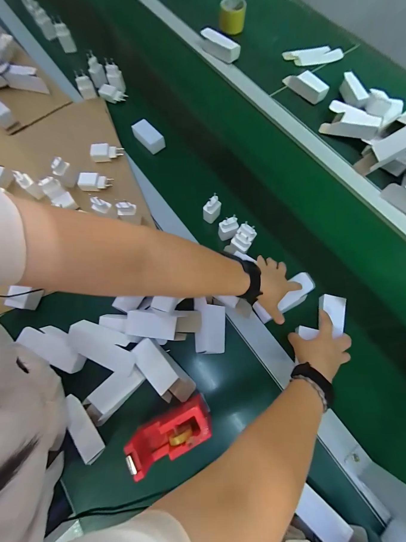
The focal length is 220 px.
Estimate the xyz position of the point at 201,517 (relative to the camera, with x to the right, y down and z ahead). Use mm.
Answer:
(-1, 212, 187)

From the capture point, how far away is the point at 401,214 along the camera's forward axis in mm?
543

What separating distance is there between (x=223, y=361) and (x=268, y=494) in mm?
360

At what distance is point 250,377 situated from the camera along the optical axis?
53.4 cm

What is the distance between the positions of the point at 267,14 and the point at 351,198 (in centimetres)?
63.8

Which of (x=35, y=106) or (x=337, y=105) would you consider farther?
(x=35, y=106)

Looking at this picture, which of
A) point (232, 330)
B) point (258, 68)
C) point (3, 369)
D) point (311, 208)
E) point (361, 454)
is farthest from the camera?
point (258, 68)

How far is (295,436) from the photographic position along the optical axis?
0.862ft

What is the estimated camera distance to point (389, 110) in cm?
58.5

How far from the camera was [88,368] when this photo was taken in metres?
0.412

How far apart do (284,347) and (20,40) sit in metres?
1.273

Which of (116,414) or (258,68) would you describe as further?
(258,68)

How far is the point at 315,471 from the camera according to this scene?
44.6 cm

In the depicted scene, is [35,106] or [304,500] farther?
[35,106]

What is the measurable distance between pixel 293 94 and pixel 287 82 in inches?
1.65

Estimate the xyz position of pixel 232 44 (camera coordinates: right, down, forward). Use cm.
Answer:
(9.2, -69.7, 67.4)

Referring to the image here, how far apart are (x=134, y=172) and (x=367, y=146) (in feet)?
1.988

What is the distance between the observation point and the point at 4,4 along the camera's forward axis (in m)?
0.794

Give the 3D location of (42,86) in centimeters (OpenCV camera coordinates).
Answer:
(-46.8, -53.6, 63.6)

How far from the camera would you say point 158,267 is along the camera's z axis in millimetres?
241

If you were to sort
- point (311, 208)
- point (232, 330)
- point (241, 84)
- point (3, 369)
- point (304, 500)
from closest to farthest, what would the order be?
1. point (3, 369)
2. point (304, 500)
3. point (232, 330)
4. point (311, 208)
5. point (241, 84)

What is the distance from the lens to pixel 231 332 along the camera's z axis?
55.9 centimetres

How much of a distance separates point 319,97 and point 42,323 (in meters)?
0.921
